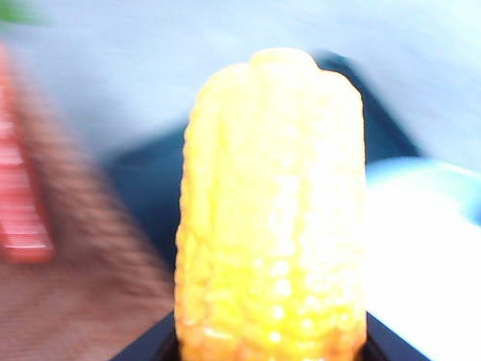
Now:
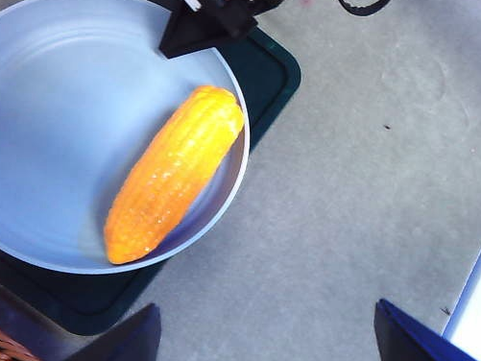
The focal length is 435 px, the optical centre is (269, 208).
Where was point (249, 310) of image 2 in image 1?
hidden
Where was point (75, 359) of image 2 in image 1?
on the gripper
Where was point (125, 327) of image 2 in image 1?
on the gripper
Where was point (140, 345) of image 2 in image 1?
on the gripper
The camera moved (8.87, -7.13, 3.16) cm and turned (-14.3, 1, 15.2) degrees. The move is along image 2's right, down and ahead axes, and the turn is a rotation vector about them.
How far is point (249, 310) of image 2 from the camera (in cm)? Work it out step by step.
In image 1: hidden, so can't triangulate
Depth by eye ≈ 32.8 cm
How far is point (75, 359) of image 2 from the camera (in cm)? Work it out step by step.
In image 1: it moves with the camera, so can't triangulate
Depth by eye ≈ 8.9 cm
